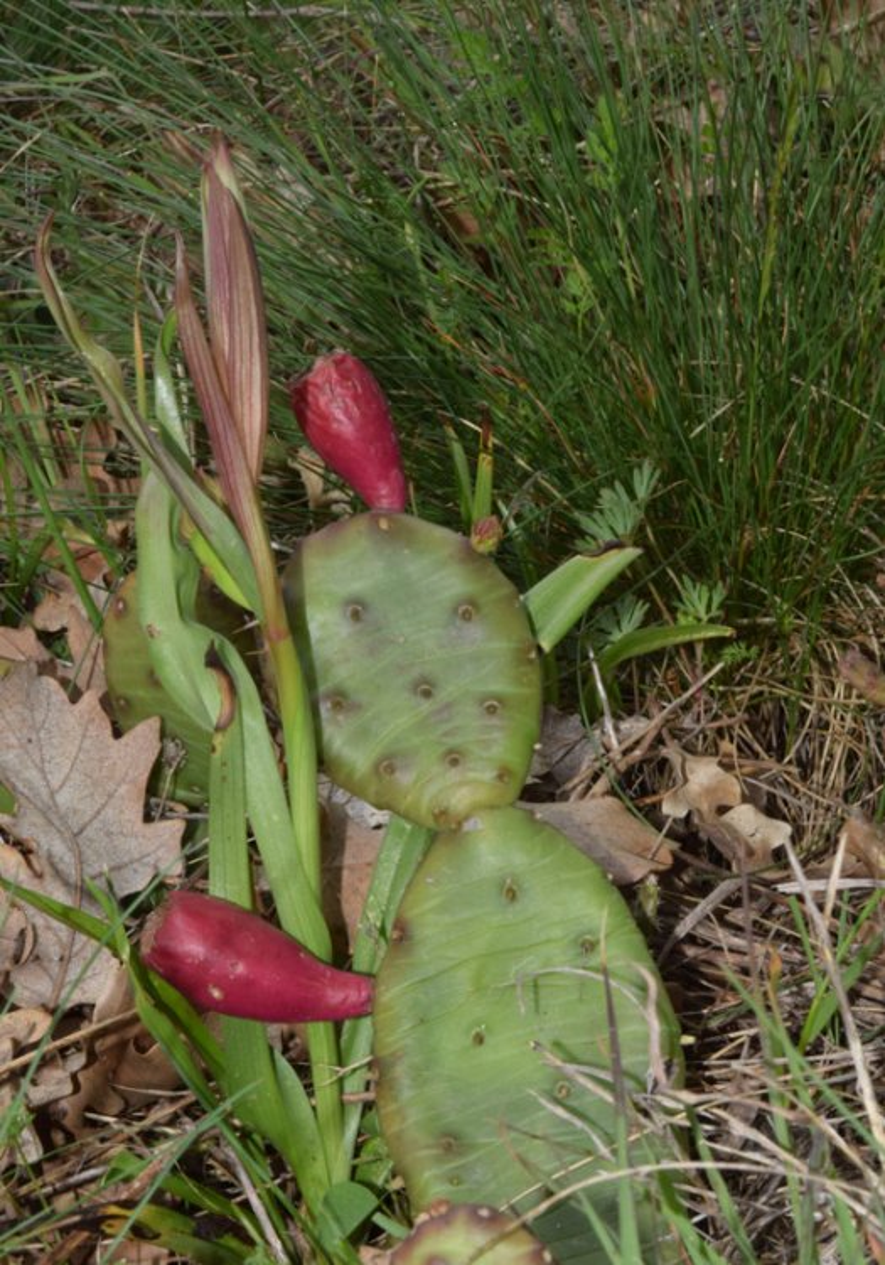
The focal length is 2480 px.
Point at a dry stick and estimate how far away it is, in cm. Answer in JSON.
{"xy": [644, 734], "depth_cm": 49.6}
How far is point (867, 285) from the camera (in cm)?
49.0
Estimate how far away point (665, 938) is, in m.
0.467
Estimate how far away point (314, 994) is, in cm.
41.8
